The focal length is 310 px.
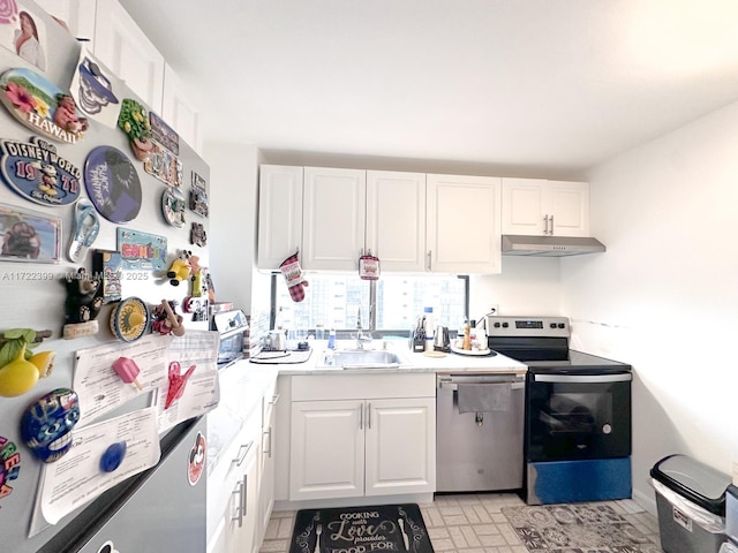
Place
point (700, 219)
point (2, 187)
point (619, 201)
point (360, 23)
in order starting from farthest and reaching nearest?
point (619, 201) > point (700, 219) > point (360, 23) > point (2, 187)

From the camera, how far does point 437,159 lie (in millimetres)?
2301

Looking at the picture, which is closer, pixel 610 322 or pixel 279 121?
pixel 279 121

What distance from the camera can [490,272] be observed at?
234 centimetres

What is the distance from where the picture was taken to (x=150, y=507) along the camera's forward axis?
55 centimetres

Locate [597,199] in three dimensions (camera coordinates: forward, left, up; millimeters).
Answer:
(2352, -1749, 586)

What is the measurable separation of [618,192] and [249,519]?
292 cm

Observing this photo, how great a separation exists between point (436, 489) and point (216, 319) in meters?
1.71

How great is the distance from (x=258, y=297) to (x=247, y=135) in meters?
1.09

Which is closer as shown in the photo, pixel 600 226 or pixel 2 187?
pixel 2 187

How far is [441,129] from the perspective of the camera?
1.84 m

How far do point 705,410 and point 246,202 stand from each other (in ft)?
9.63

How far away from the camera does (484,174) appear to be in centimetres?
254

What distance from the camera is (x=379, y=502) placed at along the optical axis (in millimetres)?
1925

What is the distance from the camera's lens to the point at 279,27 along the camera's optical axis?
1.12m

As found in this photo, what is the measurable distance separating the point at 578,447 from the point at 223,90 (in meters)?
2.94

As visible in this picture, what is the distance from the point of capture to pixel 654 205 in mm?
1921

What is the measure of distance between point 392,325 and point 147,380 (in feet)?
7.22

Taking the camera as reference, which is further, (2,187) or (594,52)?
(594,52)

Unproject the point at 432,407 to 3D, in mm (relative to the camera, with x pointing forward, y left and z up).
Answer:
(1942, -404, -826)

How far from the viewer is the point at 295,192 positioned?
216 cm

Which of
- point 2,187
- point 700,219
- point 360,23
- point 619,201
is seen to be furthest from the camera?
point 619,201

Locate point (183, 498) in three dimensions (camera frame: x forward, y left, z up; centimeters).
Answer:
(66, 40, -48)
